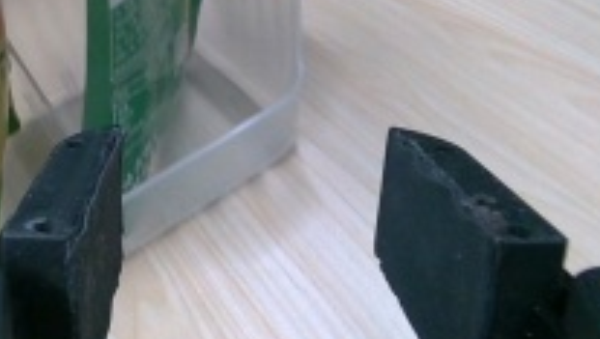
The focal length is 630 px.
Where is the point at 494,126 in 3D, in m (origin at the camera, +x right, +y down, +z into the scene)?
(0.097, -0.023, 0.343)

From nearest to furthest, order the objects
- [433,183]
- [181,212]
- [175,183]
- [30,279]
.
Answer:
[30,279], [433,183], [175,183], [181,212]

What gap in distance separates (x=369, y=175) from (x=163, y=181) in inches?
4.30

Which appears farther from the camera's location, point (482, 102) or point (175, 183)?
point (482, 102)

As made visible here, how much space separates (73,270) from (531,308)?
5.2 cm

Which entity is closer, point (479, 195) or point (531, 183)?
point (479, 195)

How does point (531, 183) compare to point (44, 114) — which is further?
point (44, 114)

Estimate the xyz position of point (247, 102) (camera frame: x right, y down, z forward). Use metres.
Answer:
(-0.031, -0.039, 0.362)

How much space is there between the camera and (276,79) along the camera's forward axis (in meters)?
0.337

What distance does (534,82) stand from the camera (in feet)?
1.184

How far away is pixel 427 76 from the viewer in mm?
369

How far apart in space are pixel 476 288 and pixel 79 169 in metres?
0.053

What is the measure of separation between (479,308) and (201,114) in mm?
294

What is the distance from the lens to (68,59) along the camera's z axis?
14.13 inches

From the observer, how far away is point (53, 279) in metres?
0.068

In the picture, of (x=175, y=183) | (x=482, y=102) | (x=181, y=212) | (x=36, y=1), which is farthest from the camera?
(x=482, y=102)

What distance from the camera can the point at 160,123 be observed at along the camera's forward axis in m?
0.284

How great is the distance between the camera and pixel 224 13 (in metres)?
0.346

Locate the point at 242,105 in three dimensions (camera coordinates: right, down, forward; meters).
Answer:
(-0.034, -0.037, 0.360)

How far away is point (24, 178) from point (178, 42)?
0.123m

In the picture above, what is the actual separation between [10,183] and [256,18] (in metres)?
0.163

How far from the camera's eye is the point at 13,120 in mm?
348

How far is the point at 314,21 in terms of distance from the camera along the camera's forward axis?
0.406 metres
